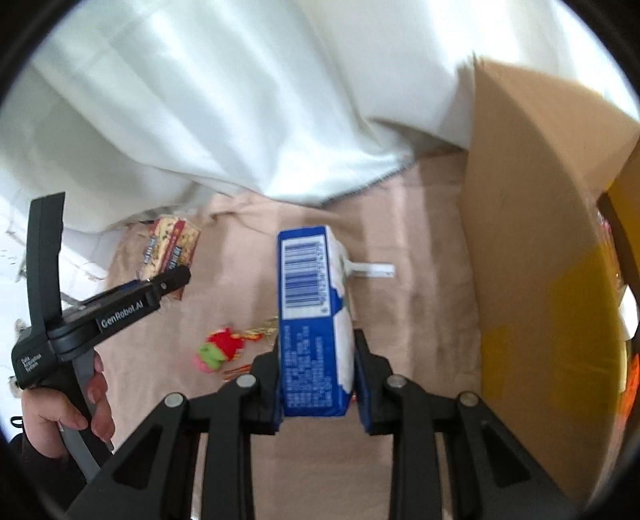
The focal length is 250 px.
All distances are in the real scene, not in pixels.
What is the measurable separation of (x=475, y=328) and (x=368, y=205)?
169mm

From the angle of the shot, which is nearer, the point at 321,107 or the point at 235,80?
the point at 235,80

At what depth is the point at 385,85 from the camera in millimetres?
152

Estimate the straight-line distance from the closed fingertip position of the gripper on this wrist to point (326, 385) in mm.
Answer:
52

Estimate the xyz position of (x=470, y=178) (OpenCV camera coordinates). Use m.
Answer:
(0.125, -0.077, 0.165)

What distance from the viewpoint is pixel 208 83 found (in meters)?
0.172

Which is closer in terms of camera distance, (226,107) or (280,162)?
(226,107)

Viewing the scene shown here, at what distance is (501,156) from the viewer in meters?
0.096

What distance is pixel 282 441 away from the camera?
7.23 inches

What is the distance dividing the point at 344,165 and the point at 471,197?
16.7 centimetres

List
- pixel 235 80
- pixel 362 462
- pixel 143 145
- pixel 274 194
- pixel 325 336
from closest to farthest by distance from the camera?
pixel 325 336 < pixel 362 462 < pixel 235 80 < pixel 143 145 < pixel 274 194

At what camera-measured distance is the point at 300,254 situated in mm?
94

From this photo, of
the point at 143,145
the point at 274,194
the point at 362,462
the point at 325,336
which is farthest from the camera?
the point at 274,194

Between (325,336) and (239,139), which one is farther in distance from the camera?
(239,139)

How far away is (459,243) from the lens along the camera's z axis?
0.210 m

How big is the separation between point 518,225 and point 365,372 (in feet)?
0.341

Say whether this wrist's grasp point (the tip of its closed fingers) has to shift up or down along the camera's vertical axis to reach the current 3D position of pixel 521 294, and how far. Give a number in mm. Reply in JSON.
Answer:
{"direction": "up", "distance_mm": 25}

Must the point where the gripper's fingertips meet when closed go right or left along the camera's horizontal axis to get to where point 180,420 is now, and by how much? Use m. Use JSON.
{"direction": "left", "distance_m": 0.043}

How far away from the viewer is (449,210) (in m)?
0.226

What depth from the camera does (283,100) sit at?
0.211 meters

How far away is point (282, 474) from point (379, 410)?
7.25 inches

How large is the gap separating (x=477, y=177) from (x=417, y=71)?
94mm

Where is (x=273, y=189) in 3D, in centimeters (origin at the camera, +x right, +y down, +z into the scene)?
(-6.1, -10.8, 30.4)

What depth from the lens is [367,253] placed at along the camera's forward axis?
23.7cm

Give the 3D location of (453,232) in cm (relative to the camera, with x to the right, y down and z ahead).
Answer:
(13.2, -3.9, 21.6)

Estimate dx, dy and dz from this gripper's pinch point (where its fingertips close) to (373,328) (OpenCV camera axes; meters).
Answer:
(0.045, 0.013, 0.076)

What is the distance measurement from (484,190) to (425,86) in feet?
0.307
